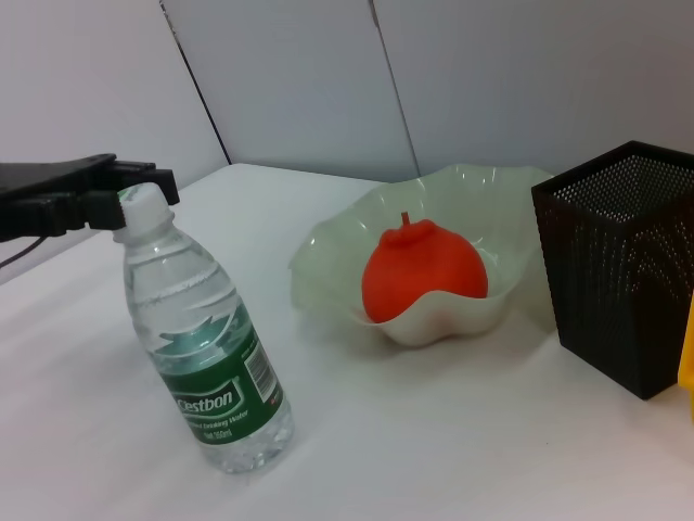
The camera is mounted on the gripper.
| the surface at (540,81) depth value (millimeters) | 563 |
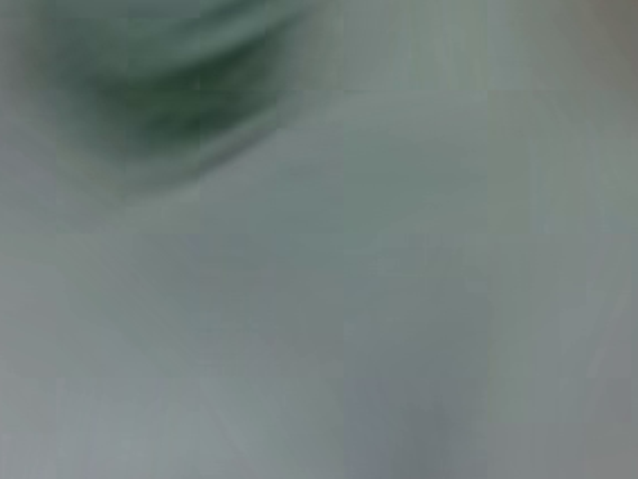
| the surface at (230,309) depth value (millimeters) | 295 |
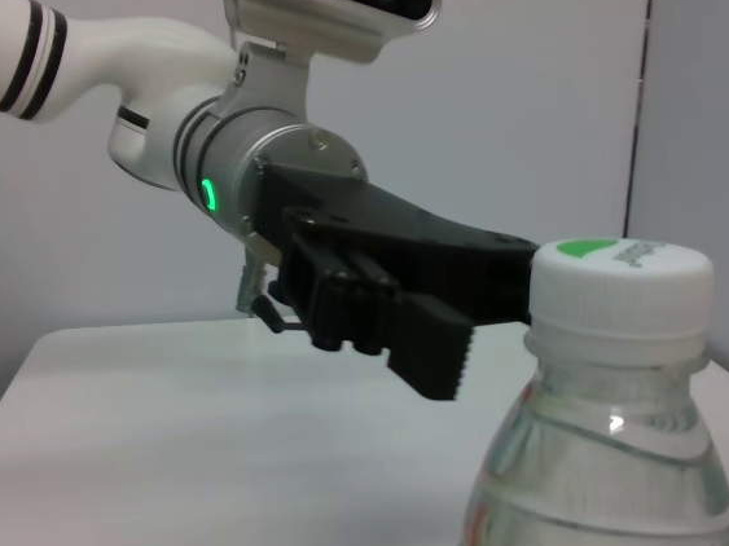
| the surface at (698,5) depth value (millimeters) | 702 |
